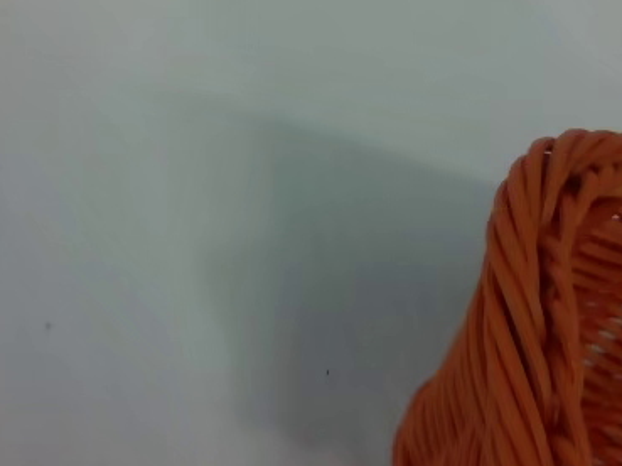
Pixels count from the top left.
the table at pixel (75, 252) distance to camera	283 millimetres
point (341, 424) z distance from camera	290 millimetres
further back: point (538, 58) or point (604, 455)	point (538, 58)
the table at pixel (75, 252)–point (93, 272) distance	8 millimetres
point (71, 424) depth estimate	260 millimetres
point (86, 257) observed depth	284 millimetres
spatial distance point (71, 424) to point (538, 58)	232 millimetres
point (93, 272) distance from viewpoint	282 millimetres
